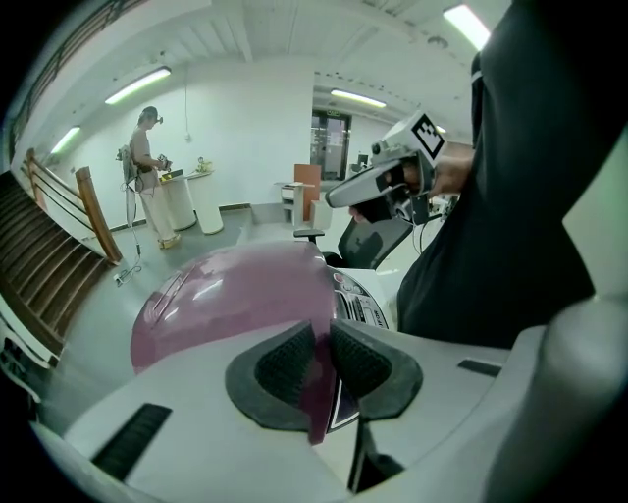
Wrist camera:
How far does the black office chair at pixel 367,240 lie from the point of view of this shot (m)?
about 0.979 m

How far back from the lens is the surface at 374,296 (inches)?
about 18.6 in

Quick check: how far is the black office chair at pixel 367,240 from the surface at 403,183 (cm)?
about 79.4 cm

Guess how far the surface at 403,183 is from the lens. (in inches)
about 8.4 in

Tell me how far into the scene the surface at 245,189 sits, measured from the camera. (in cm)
about 224.6 cm

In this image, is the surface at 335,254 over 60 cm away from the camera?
yes

